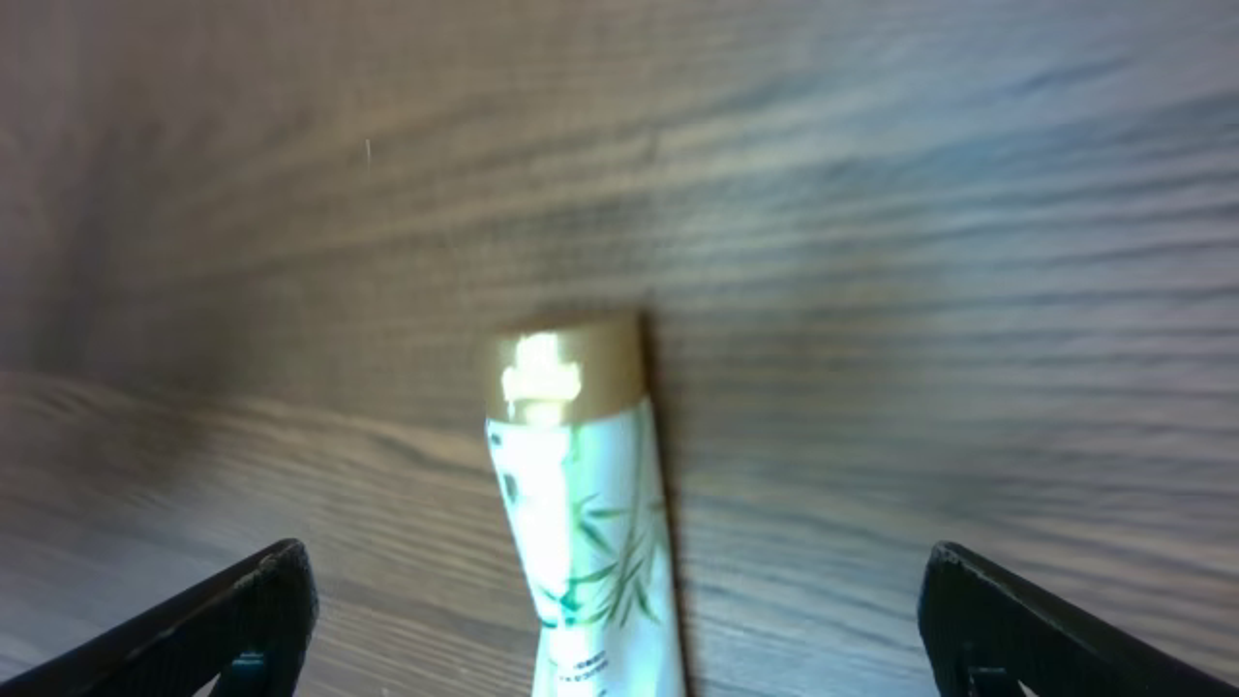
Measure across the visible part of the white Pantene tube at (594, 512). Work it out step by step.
Physical size ≈ 4.8 cm
Edges: (512, 524), (664, 503)
Size in the image = √((664 − 512)² + (524 − 503)²) = 153 px
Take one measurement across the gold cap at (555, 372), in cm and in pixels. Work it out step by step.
Physical size ≈ 4.5 cm
Edges: (485, 380), (641, 363)
Size in the image = √((641 − 485)² + (380 − 363)²) = 157 px
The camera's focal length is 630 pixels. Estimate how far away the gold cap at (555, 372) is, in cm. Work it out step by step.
Distance from the camera = focal length × physical size ÷ size in the image = 630 × 4.5 ÷ 157 = 18.1 cm
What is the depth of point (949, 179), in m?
0.171
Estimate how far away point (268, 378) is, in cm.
26.9
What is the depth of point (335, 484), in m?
0.262
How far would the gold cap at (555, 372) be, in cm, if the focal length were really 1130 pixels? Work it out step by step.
Distance from the camera = focal length × physical size ÷ size in the image = 1130 × 4.5 ÷ 157 = 32.4 cm
